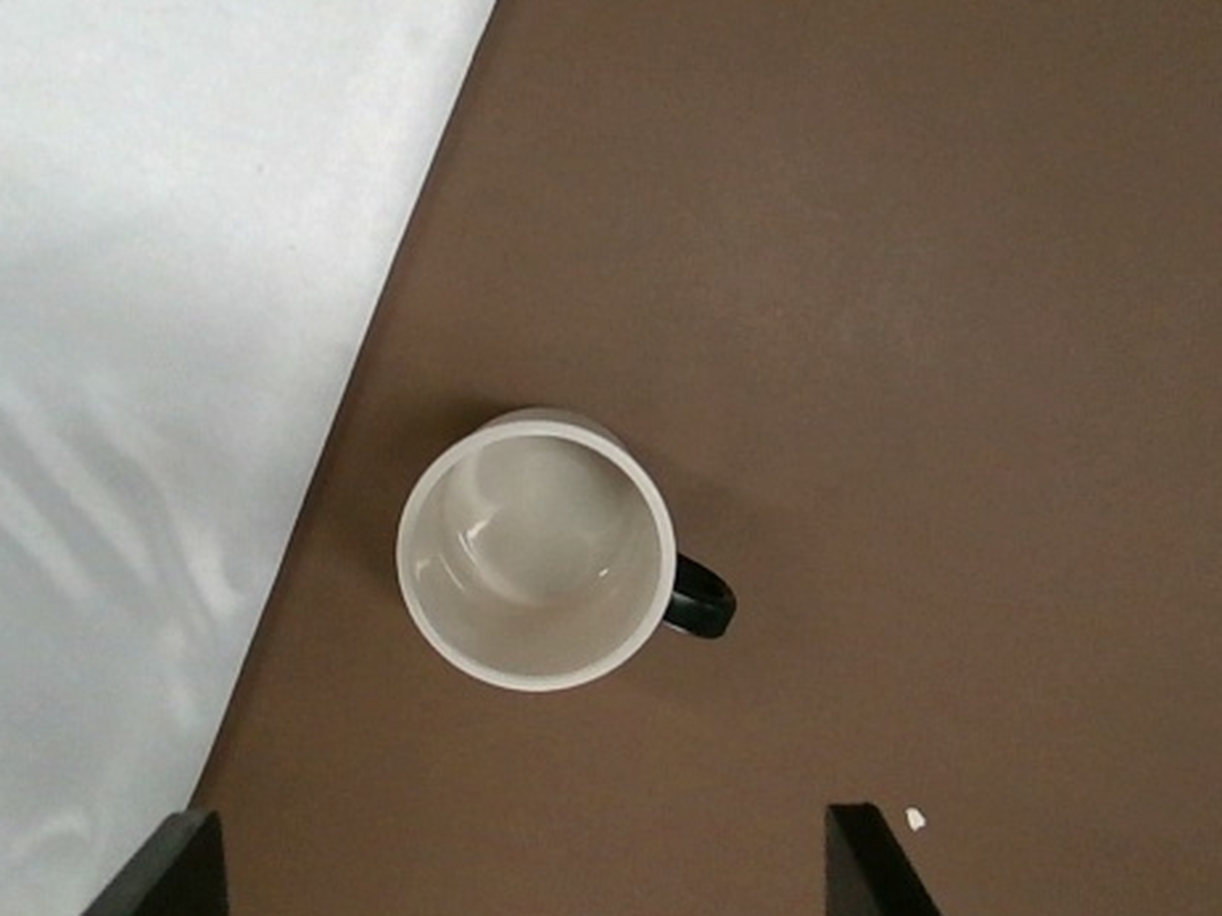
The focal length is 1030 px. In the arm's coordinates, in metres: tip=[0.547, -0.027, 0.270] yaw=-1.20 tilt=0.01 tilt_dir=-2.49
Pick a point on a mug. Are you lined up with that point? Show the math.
Mug: pixel (539, 563)
Going straight down, the gripper lands at: (560, 509)
Gap right in the picture: about -0.009 m
Gap up in the picture: about -0.023 m
Picture right, in the arm's axes = (cos(yaw), sin(yaw)) = (cos(-1.20), sin(-1.20)) = (0.362, -0.932)
Picture up, in the arm's axes = (-sin(yaw), cos(yaw)) = (0.932, 0.362)
Move = gap right * picture right + gap up * picture up = -0.009 * (0.362, -0.932) + (-0.023) * (0.932, 0.362) = (-0.025, 0.000) m
Target = tip + move = (0.547, -0.027) + (-0.025, 0.000) = (0.522, -0.027) m
Length of the move = sqrt((-0.025)^2 + 0.000^2) = 0.025 m
Lined up (within 0.02 m)? 0.025 >= 0.02, so no
